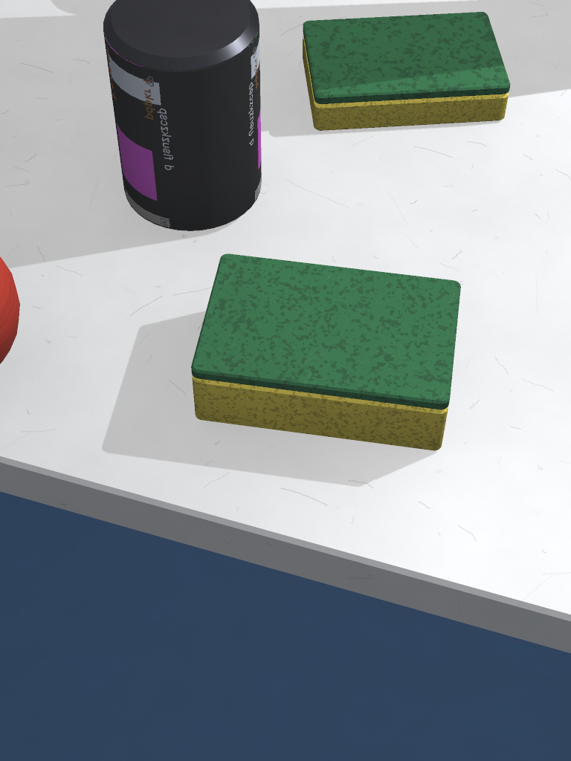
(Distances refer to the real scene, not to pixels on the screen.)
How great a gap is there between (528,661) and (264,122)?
38.07 inches

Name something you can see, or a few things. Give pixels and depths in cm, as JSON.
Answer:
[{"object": "sponge", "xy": [327, 351], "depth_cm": 54.9}]

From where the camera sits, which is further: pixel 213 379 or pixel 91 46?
pixel 91 46

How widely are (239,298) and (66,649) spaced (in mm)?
1021

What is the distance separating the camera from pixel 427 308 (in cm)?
56.5

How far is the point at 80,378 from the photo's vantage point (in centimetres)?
58.7

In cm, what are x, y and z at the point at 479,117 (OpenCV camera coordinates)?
(11.0, -15.0, 70.1)

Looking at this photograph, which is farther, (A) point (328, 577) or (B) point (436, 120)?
(B) point (436, 120)

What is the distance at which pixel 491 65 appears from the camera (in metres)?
0.697

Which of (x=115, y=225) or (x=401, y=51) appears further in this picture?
(x=401, y=51)

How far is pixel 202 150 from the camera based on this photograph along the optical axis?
603 millimetres

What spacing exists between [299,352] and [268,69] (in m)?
0.255

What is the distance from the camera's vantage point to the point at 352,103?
68.6 cm

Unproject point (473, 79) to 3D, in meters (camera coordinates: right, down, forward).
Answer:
(0.105, -0.168, 0.689)

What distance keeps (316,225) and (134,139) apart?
108 millimetres

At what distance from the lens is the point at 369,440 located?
0.560 metres

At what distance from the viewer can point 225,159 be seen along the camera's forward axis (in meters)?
0.614

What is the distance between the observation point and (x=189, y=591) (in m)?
1.541
